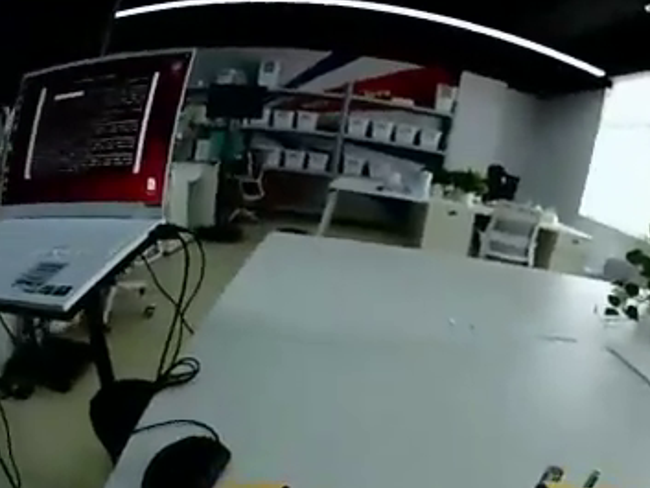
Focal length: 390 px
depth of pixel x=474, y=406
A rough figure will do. Pixel x=474, y=406 sits about 46 cm away.
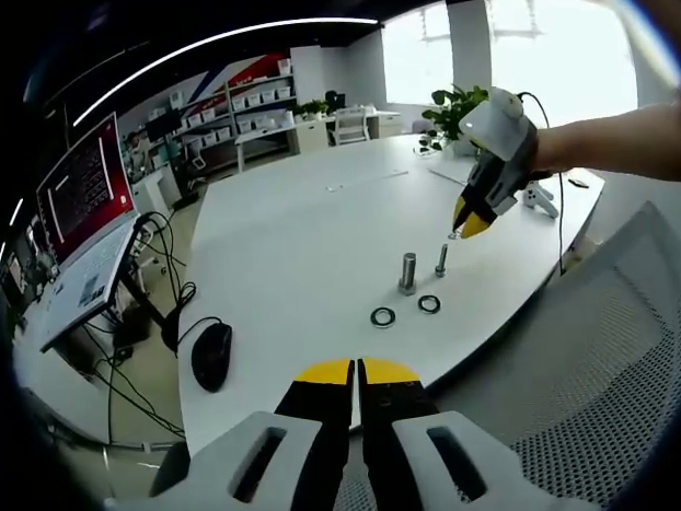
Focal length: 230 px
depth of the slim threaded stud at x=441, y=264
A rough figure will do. The slim threaded stud at x=441, y=264 sits about 35 cm away.
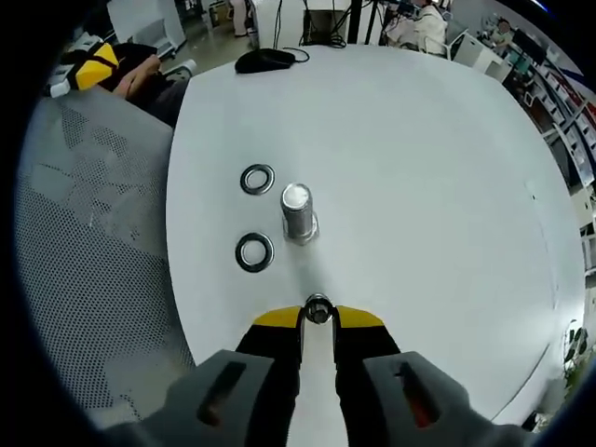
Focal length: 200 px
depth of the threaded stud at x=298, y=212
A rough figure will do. The threaded stud at x=298, y=212 sits about 11 cm away.
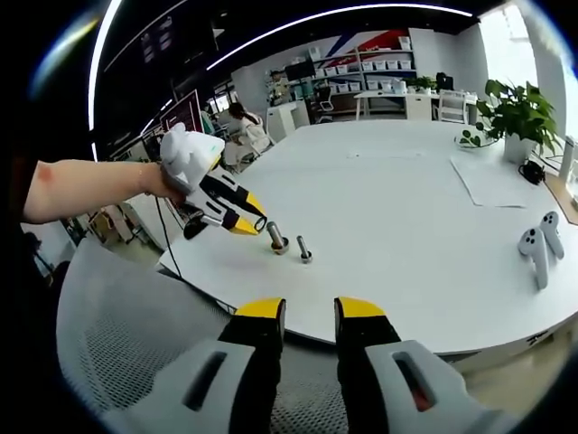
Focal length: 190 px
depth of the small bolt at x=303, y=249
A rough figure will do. The small bolt at x=303, y=249 sits about 33 cm away.
